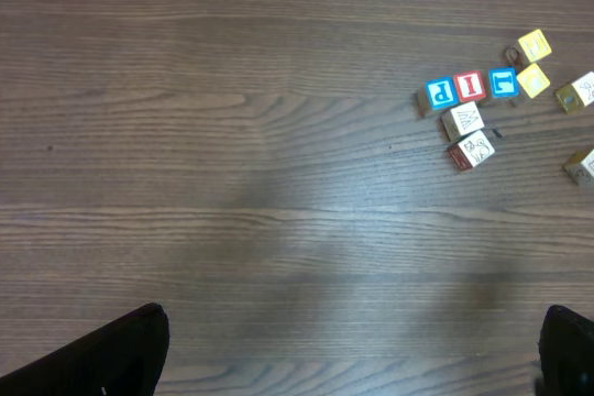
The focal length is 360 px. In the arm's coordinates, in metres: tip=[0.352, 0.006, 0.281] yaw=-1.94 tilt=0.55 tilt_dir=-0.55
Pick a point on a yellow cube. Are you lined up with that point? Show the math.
Yellow cube: at (535, 81)
Where the gripper would land: (318, 253)
Offset right in the picture ≈ 0.233 m
Offset up in the picture ≈ 0.188 m
Picture right, in the arm's axes = (cos(yaw), sin(yaw)) = (cos(-1.94), sin(-1.94)) = (-0.361, -0.933)
Picture up, in the arm's axes = (-sin(yaw), cos(yaw)) = (0.933, -0.361)
Move = offset right * picture right + offset up * picture up = 0.233 * (-0.361, -0.933) + 0.188 * (0.933, -0.361) = (0.091, -0.285) m
Target = tip + move = (0.352, 0.006) + (0.091, -0.285) = (0.443, -0.279) m
Length of the move = sqrt(0.091^2 + (-0.285)^2) = 0.299 m
Lined up (within 0.02 m)? 0.299 >= 0.02, so no
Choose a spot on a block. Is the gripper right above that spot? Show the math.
Block: at (587, 165)
Where the gripper would land: (318, 253)
Offset right in the picture ≈ 0.293 m
Offset up in the picture ≈ 0.097 m
Picture right, in the arm's axes = (cos(yaw), sin(yaw)) = (cos(-1.94), sin(-1.94)) = (-0.361, -0.933)
Picture up, in the arm's axes = (-sin(yaw), cos(yaw)) = (0.933, -0.361)
Move = offset right * picture right + offset up * picture up = 0.293 * (-0.361, -0.933) + 0.097 * (0.933, -0.361) = (-0.015, -0.308) m
Target = tip + move = (0.352, 0.006) + (-0.015, -0.308) = (0.337, -0.302) m
Length of the move = sqrt((-0.015)^2 + (-0.308)^2) = 0.308 m
Lined up (within 0.02 m)? 0.308 >= 0.02, so no
